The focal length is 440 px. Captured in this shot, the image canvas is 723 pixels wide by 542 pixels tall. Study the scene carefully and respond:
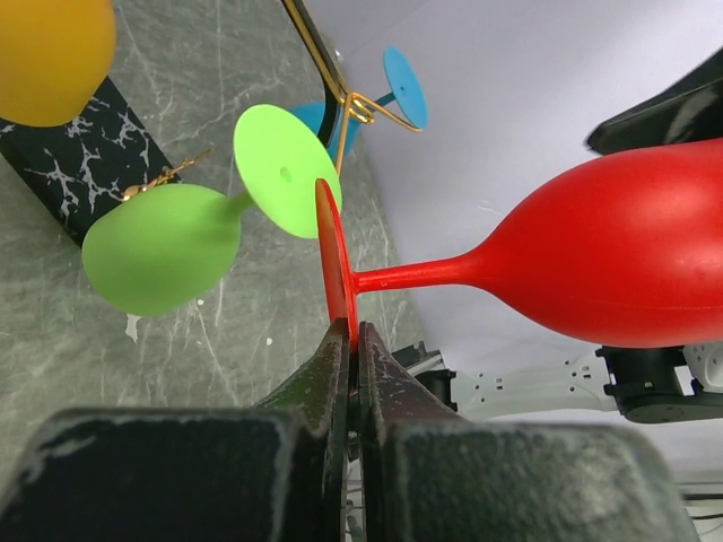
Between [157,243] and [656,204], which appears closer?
[656,204]

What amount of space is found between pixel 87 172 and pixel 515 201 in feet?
2.306

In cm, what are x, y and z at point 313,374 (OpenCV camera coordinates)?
(-1.0, 2.3, 9.9)

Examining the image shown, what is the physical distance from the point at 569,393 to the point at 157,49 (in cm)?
66.4

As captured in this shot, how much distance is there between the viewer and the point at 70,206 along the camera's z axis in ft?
1.285

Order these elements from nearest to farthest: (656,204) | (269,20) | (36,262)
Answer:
(656,204), (36,262), (269,20)

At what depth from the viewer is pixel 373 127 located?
1007mm

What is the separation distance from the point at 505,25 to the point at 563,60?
0.137m

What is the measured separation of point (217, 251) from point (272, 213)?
8.0cm

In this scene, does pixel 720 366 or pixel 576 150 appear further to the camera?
pixel 576 150

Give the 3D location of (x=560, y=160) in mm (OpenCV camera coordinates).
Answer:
(364, -205, 796)

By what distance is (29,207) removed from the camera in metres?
0.382

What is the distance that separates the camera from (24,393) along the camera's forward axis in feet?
1.112

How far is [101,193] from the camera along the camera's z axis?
419 mm

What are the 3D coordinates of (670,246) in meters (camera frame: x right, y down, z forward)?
(0.099, -0.009, 0.139)

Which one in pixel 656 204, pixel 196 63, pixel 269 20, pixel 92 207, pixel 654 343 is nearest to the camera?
pixel 656 204

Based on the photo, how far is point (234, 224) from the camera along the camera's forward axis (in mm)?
271

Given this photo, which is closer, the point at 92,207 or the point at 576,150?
the point at 92,207

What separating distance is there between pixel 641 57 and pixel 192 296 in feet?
2.646

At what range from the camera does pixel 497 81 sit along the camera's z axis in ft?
2.794

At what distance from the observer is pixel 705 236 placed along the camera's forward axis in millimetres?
137

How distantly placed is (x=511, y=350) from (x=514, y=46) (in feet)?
1.914

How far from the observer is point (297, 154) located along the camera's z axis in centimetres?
24.4
